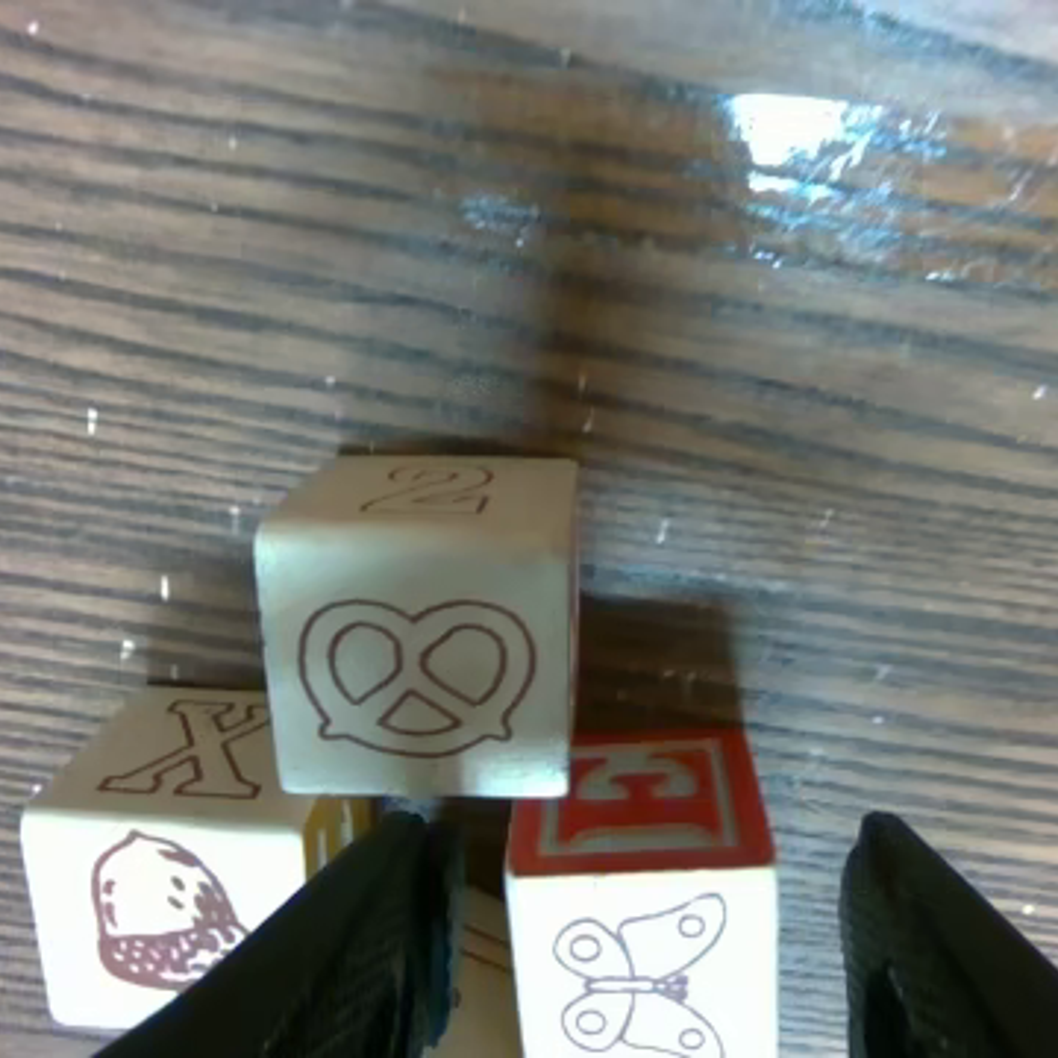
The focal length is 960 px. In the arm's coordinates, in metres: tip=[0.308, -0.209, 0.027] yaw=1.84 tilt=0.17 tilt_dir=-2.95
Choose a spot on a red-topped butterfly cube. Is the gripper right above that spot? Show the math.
Red-topped butterfly cube: pixel (639, 856)
Spot straight below the gripper: (610, 791)
Error right in the picture ≈ 0.003 m
Error up in the picture ≈ -0.004 m
Picture right, in the arm's axes = (cos(yaw), sin(yaw)) = (cos(1.84), sin(1.84)) = (-0.266, 0.964)
Picture up, in the arm's axes = (-sin(yaw), cos(yaw)) = (-0.964, -0.266)
Move = error right × picture right + error up × picture up = 0.003 × (-0.266, 0.964) + (-0.004) × (-0.964, -0.266) = (0.003, 0.004) m
New position = tip + move = (0.308, -0.209) + (0.003, 0.004) = (0.311, -0.205) m
Length of the move = √(0.003² + 0.004²) = 0.005 m
Lined up (within 0.02 m)? 0.005 < 0.02, so yes
